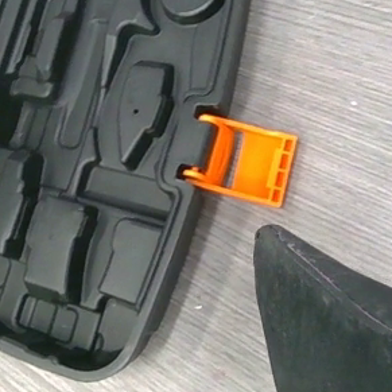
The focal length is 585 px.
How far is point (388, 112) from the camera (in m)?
0.278
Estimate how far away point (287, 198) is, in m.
0.289
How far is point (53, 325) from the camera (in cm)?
32.1
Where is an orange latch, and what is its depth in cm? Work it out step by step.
Position in the image: (243, 166)
Opposite edges: (230, 196), (248, 124)
Size in pixels = sqrt((248 - 230)^2 + (196 - 124)^2) = 74 px
Physical size: about 3.8 cm
Distance = focal length * physical size / size in pixels = 585 * 3.8 / 74 = 30.0 cm
